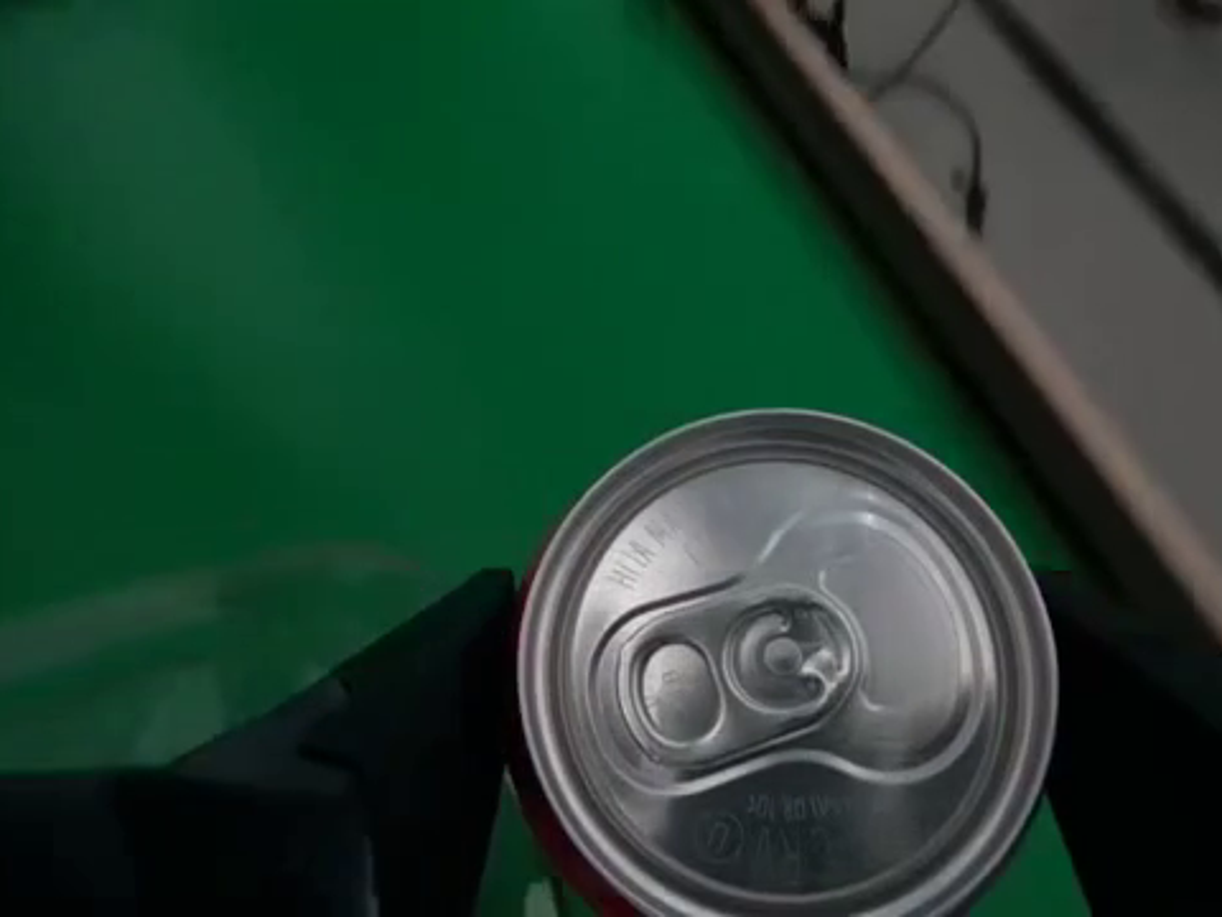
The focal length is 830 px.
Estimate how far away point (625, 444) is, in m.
0.28
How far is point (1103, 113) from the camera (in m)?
1.35
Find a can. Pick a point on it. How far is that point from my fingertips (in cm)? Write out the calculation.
Where the fingertips would meet: at (749, 607), depth ~ 10.9 cm
Can: at (785, 645), depth ~ 9.1 cm
Forward = object depth - fingertip depth = 9.1 - 10.9 = -1.8 cm
Right of the fingertips ~ 0.2 cm
Down from the fingertips ~ 0.1 cm
Straight-line distance = sqrt(forward**2 + right**2 + down**2) = sqrt((-1.8)**2 + 0.2**2 + 0.1**2) = 1.8 cm
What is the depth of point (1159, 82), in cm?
139.2
